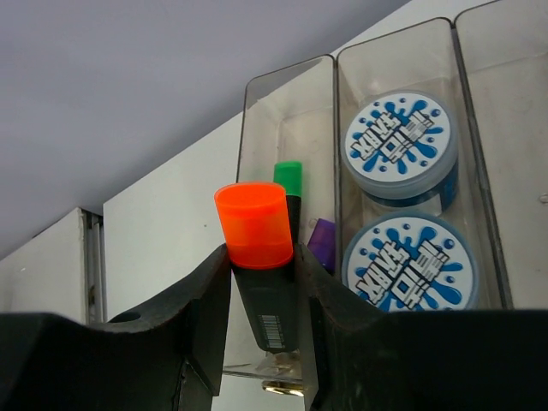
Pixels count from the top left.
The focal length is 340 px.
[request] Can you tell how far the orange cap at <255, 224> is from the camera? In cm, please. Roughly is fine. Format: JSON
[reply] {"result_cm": 12}
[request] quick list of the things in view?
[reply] gripper fingers, orange-capped item, green-capped item, purple object, two round jars, clear bins
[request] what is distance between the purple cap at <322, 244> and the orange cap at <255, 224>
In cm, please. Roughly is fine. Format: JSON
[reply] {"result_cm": 14}
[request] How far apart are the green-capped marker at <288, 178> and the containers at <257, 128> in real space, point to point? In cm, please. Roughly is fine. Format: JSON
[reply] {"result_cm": 5}
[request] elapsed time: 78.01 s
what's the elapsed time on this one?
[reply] 78.01 s
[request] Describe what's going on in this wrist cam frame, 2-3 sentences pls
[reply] Dark gripper fingers are around a dark, orange-capped item at a clear plastic bin on a white surface. A green-capped item and something purple are also in that bin. The next bin over has two round jars with blue splash designs on their lids.
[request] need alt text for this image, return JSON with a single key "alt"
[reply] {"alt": "Black robot gripper at an orange-capped item in a clear bin, beside another bin with two blue and white jars"}
